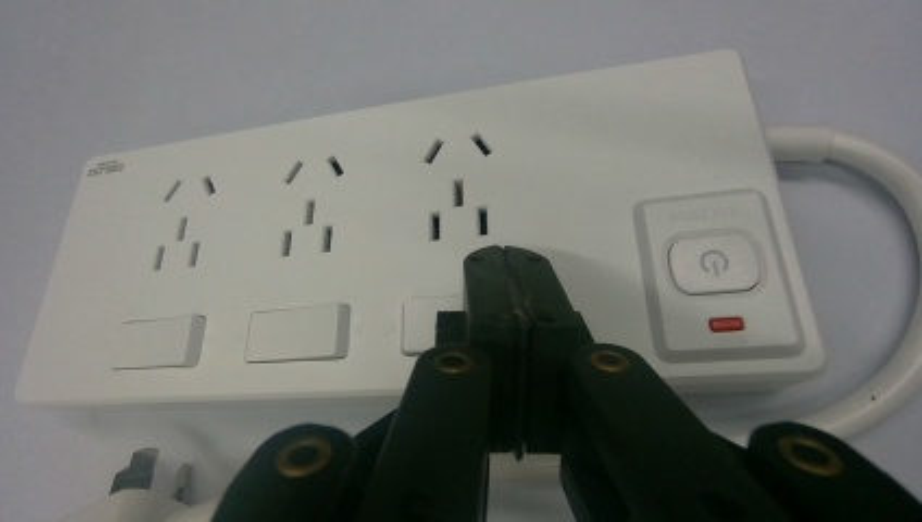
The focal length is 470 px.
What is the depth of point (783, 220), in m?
0.104
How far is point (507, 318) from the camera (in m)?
0.077
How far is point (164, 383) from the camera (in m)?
0.128
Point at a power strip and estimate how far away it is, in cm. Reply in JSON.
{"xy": [266, 244], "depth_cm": 13.5}
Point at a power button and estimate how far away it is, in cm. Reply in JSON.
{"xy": [716, 266], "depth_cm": 10.3}
